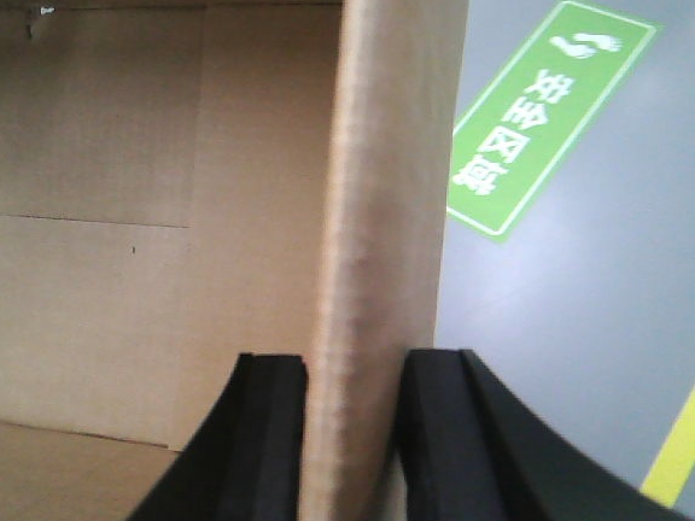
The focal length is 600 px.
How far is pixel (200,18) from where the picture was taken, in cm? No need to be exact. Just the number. 35
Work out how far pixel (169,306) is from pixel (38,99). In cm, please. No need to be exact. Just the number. 16
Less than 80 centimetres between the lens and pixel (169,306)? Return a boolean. True
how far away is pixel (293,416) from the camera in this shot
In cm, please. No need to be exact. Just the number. 10
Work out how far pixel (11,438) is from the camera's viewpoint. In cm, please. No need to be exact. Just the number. 35
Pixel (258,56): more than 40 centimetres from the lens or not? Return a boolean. False
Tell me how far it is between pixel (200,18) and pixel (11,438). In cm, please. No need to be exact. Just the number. 26
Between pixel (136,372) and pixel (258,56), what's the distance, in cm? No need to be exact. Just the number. 19
